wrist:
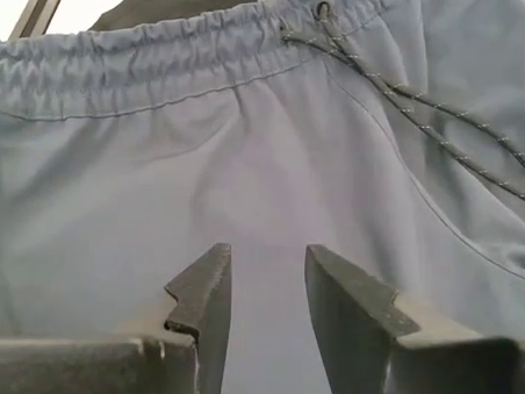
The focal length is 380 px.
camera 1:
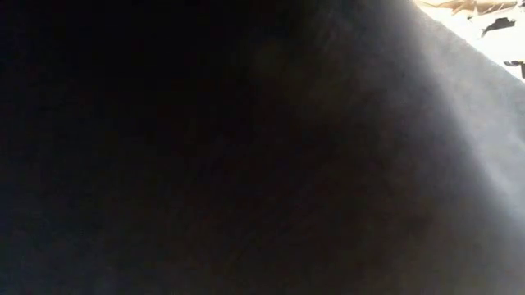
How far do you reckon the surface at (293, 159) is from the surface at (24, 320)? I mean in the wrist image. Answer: 6.1 inches
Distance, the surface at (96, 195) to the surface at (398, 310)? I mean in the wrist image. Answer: 6.2 inches
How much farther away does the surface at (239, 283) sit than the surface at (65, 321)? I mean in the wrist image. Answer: 1.0 inches
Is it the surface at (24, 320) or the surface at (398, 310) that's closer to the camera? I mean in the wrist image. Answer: the surface at (398, 310)
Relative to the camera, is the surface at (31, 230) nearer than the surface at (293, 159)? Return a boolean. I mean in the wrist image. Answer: true
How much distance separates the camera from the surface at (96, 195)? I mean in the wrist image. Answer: 7.2 inches
